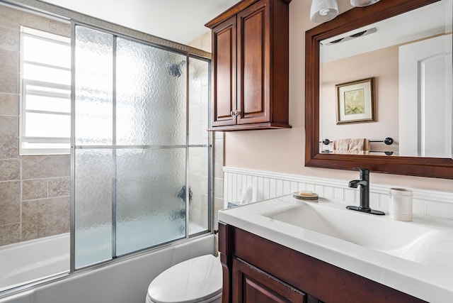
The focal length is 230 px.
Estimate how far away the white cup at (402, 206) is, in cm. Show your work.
Edge pixels: (401, 187), (401, 221)
True size ~ 12.6 cm
Size in the image = 221 - 187 = 34 px
Distance from the camera = focal length * true size / size in the image = 230 * 12.6 / 34 = 85.2 cm
